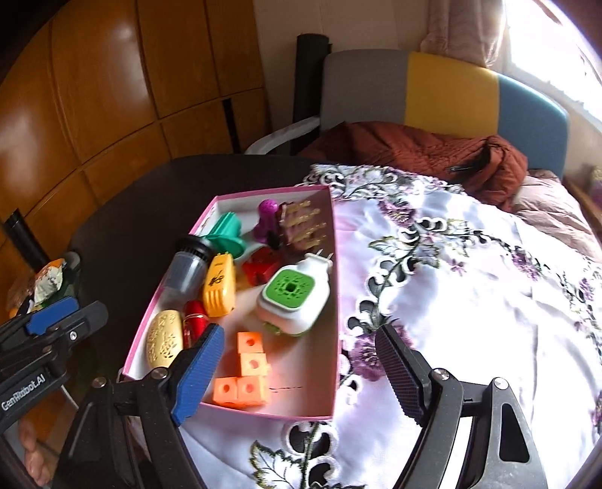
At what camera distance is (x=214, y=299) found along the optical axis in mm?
203

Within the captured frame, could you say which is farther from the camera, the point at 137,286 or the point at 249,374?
the point at 137,286

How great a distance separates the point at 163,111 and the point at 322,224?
3.139 feet

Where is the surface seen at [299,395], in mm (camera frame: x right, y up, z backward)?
(0, -103, -160)

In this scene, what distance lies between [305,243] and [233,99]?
1188 millimetres

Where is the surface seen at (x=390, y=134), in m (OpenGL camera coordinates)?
(0.296, 0.418, -0.625)

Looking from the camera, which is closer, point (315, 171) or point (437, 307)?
point (437, 307)

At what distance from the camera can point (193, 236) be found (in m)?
0.233

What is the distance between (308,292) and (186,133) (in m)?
1.053

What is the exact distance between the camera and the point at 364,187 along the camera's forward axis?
1.193 feet

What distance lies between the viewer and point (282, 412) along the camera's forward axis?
0.151 meters

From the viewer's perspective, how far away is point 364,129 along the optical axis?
66.6 cm

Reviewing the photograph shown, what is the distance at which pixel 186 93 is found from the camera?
0.746 metres

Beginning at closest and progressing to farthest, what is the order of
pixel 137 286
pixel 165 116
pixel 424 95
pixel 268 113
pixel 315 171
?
pixel 137 286 → pixel 315 171 → pixel 424 95 → pixel 165 116 → pixel 268 113

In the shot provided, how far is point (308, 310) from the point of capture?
0.568 feet

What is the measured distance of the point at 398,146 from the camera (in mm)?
580

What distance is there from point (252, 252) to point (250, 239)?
1.05 inches

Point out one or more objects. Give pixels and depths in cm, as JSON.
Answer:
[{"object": "green-and-white plug-in", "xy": [291, 298], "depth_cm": 17.7}, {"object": "cream oval case", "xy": [163, 338], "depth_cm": 17.5}, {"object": "embroidered white cloth", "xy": [470, 285], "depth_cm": 21.1}, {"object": "grey cup", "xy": [186, 269], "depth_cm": 22.0}, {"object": "pink-rimmed white box", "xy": [240, 197], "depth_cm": 34.7}]
